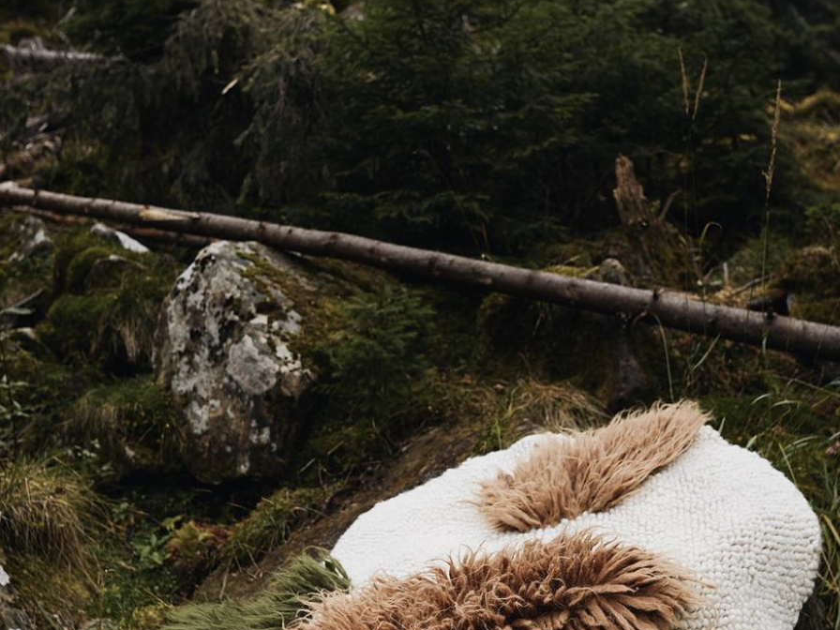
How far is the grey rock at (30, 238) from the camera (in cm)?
598.0
